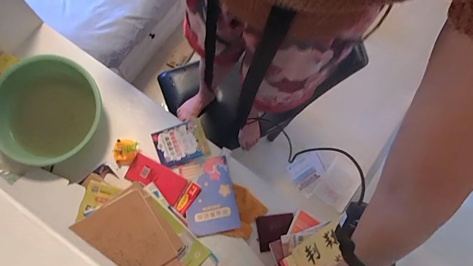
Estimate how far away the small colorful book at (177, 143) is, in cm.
86.0
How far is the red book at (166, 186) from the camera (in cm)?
83.2
